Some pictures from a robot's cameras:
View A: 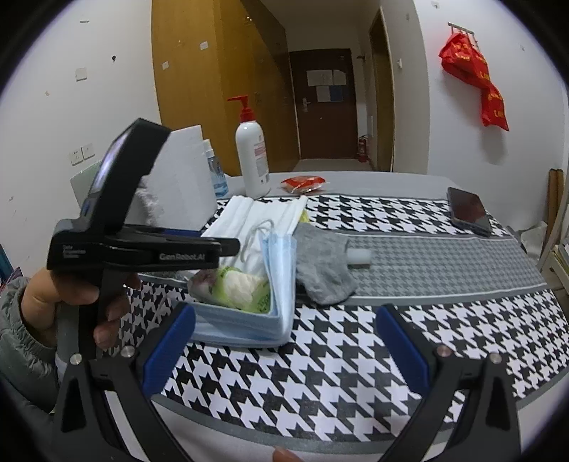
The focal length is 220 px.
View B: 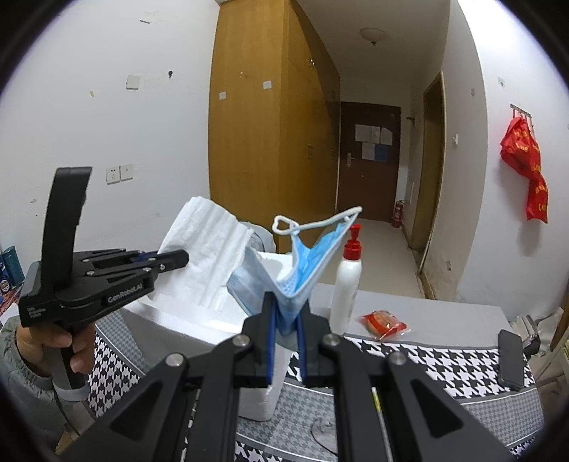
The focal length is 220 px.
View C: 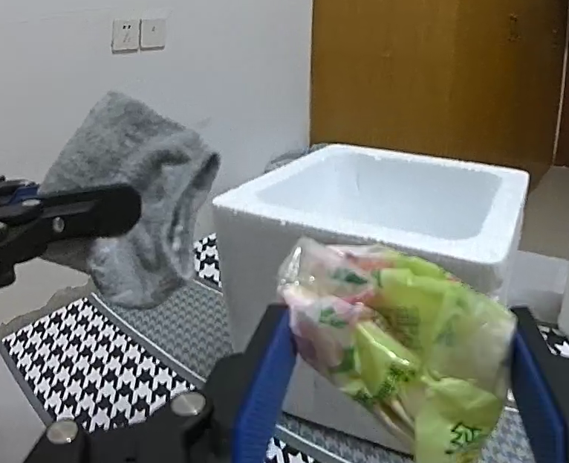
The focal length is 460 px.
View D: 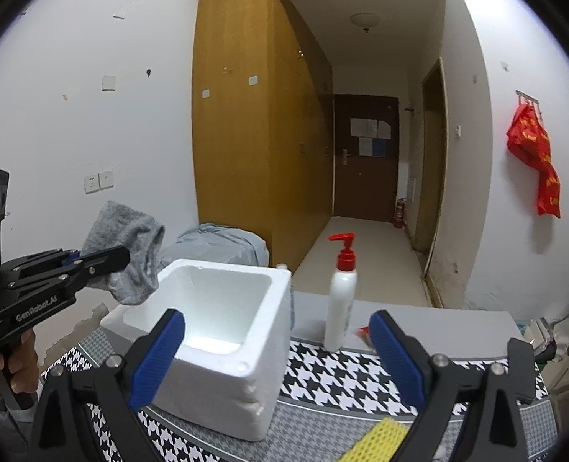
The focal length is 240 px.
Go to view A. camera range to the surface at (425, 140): 998 mm.
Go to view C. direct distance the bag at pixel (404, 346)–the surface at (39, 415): 346 mm.
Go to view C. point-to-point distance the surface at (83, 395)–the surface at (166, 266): 251 mm.
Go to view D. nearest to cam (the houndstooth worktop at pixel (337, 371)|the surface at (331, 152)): The houndstooth worktop at pixel (337, 371).
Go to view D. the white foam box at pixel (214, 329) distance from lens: 337 mm.
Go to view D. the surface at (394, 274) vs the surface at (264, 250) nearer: The surface at (264, 250).
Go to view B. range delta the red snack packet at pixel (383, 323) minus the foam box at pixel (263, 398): 175 mm.
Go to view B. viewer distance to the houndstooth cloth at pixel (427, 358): 278 mm.
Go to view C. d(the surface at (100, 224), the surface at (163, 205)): 27 mm.
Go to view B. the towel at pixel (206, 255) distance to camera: 239 mm.
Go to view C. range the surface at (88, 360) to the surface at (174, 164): 287 mm.
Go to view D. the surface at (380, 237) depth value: 2945 mm.
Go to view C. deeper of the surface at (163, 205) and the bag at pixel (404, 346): The surface at (163, 205).
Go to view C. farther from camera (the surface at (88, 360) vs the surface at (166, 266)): The surface at (88, 360).
